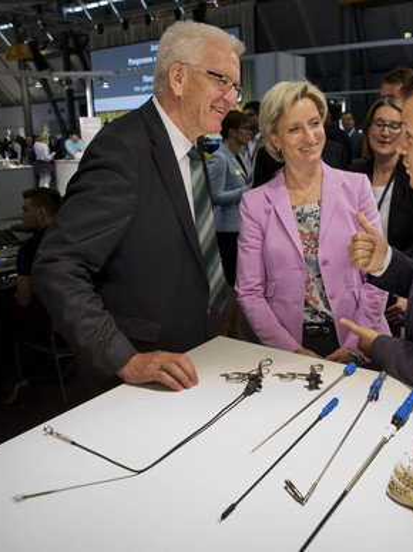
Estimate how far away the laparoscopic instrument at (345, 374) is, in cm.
122.9
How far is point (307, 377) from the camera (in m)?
1.314
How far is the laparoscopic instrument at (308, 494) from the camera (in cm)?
99.8
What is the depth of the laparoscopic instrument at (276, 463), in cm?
99.5
